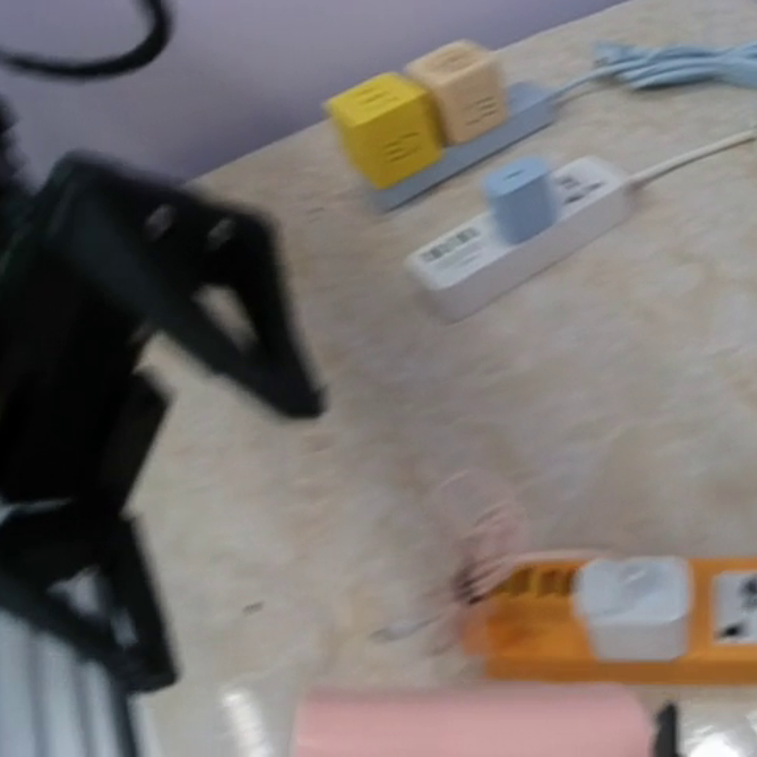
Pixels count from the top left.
If the white power strip near 466,268 were slid to the orange power strip near 532,637, which way would it move in the image, down or up?
(A) up
(B) down
B
Where is the white plug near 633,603 relative to the white power strip near 466,268 in the image, left or right?
(A) right
(B) left
A
Looking at this image, is the white plug too wide for a gripper whose fingers open to 9 cm?
(A) No
(B) Yes
A
vertically in the picture, does the white power strip near 466,268 go down or up to reach the white plug?
(A) down
(B) up
A
